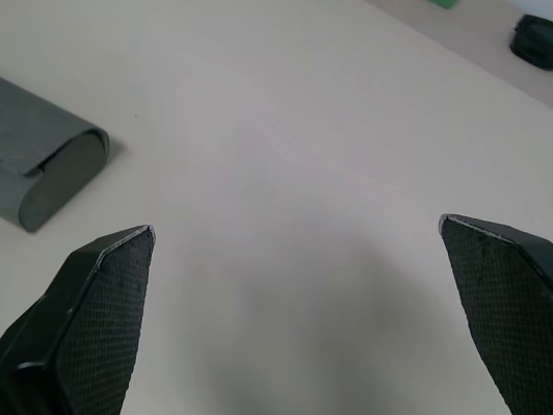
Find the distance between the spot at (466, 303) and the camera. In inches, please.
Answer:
4 in
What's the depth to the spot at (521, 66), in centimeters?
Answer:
42 cm
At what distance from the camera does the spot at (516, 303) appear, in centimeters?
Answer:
7 cm
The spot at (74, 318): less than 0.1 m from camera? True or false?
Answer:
true
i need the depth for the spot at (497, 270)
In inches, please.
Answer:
3 in
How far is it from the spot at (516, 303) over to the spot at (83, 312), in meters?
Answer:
0.07 m
